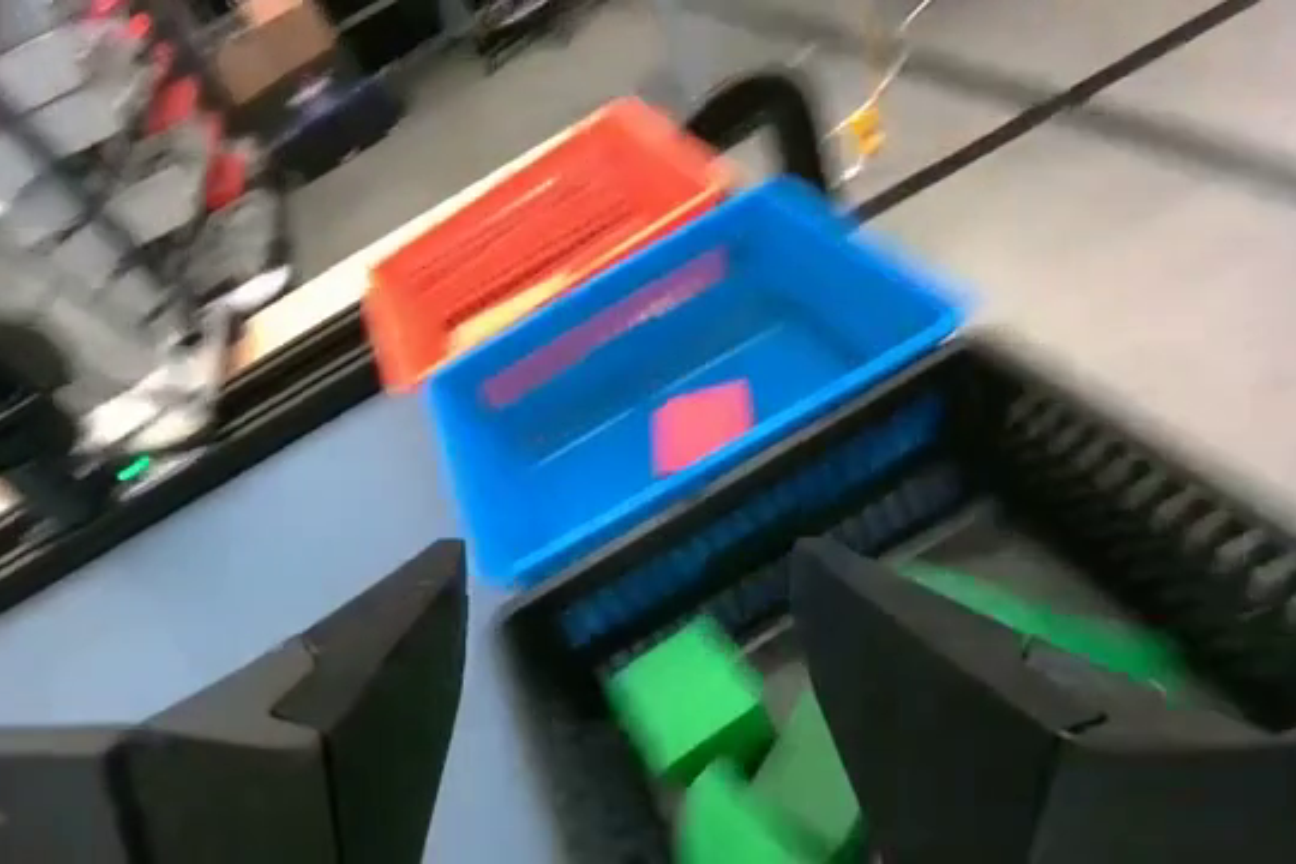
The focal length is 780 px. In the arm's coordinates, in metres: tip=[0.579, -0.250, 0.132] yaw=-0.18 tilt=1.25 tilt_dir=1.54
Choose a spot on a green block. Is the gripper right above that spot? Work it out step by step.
Green block: pixel (687, 692)
Where the gripper would land: (781, 821)
Error right in the picture ≈ -0.015 m
Error up in the picture ≈ 0.032 m
Picture right, in the arm's axes = (cos(yaw), sin(yaw)) = (cos(-0.18), sin(-0.18)) = (0.984, -0.179)
Picture up, in the arm's axes = (-sin(yaw), cos(yaw)) = (0.179, 0.984)
Move = error right × picture right + error up × picture up = -0.015 × (0.984, -0.179) + 0.032 × (0.179, 0.984) = (-0.009, 0.034) m
Target = tip + move = (0.579, -0.250) + (-0.009, 0.034) = (0.570, -0.216) m
Length of the move = √((-0.009)² + 0.034²) = 0.035 m
Lined up (within 0.02 m)? 0.035 ≥ 0.02, so no
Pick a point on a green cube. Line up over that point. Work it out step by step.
Green cube: pixel (721, 805)
Where the gripper would land: (781, 821)
Error right in the picture ≈ -0.011 m
Error up in the picture ≈ 0.004 m
Picture right, in the arm's axes = (cos(yaw), sin(yaw)) = (cos(-0.18), sin(-0.18)) = (0.984, -0.179)
Picture up, in the arm's axes = (-sin(yaw), cos(yaw)) = (0.179, 0.984)
Move = error right × picture right + error up × picture up = -0.011 × (0.984, -0.179) + 0.004 × (0.179, 0.984) = (-0.010, 0.006) m
Target = tip + move = (0.579, -0.250) + (-0.010, 0.006) = (0.569, -0.244) m
Length of the move = √((-0.010)² + 0.006²) = 0.012 m
Already lined up (within 0.02 m)? 0.012 < 0.02, so yes
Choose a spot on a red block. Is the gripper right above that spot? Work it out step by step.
Red block: pixel (704, 418)
Where the gripper would land: (781, 821)
Error right in the picture ≈ 0.004 m
Error up in the picture ≈ 0.125 m
Picture right, in the arm's axes = (cos(yaw), sin(yaw)) = (cos(-0.18), sin(-0.18)) = (0.984, -0.179)
Picture up, in the arm's axes = (-sin(yaw), cos(yaw)) = (0.179, 0.984)
Move = error right × picture right + error up × picture up = 0.004 × (0.984, -0.179) + 0.125 × (0.179, 0.984) = (0.026, 0.122) m
Target = tip + move = (0.579, -0.250) + (0.026, 0.122) = (0.605, -0.128) m
Length of the move = √(0.026² + 0.122²) = 0.125 m
Lined up (within 0.02 m)? 0.125 ≥ 0.02, so no
